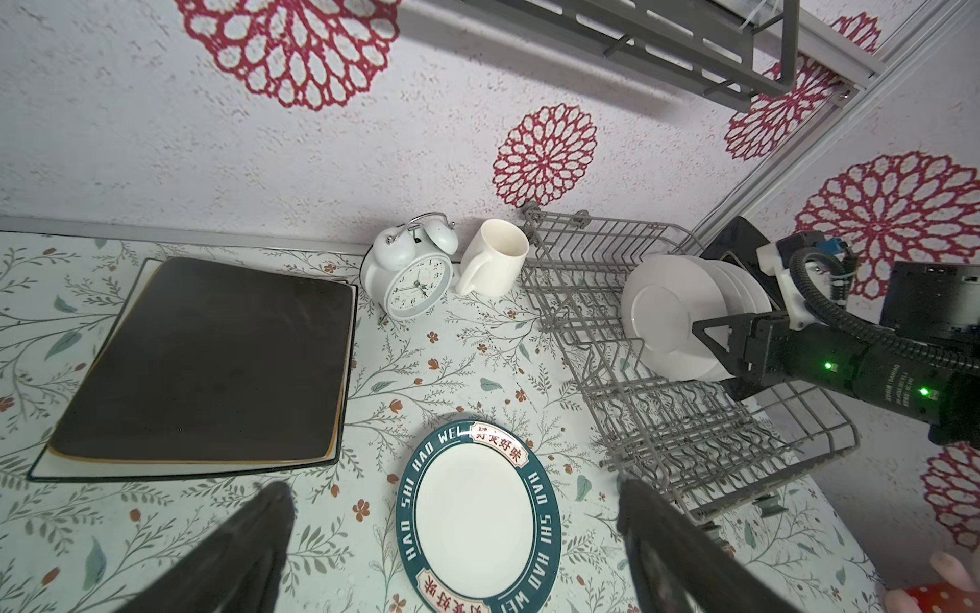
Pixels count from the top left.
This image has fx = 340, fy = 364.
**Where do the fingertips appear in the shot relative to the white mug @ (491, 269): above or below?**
below

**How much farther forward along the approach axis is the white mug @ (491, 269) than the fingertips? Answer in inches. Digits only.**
15.6

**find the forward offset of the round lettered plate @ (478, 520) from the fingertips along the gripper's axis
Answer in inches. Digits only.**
6.2

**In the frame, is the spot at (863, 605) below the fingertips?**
yes

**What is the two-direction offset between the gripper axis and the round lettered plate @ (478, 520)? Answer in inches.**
right: 0.5; down: 10.1

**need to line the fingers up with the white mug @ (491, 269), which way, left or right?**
right

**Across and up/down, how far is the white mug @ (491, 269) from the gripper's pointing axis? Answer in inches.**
right: 1.4; down: 3.6

